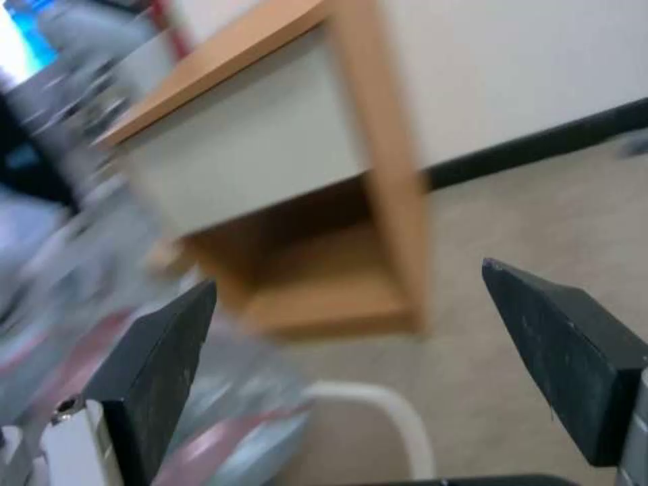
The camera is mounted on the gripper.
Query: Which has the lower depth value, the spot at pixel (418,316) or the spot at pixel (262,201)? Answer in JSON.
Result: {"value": "spot at pixel (262,201)"}
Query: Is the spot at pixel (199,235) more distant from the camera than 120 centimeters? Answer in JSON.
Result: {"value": false}
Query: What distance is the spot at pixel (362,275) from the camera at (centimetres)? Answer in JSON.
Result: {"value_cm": 64.6}
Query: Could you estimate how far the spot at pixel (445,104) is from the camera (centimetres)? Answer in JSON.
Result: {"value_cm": 73.9}
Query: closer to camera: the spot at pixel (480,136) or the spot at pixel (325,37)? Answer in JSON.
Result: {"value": "spot at pixel (325,37)"}
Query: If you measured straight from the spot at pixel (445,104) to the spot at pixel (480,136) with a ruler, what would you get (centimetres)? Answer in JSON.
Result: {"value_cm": 10.7}
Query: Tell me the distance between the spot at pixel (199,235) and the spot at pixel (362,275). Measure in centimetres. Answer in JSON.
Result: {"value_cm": 33.6}
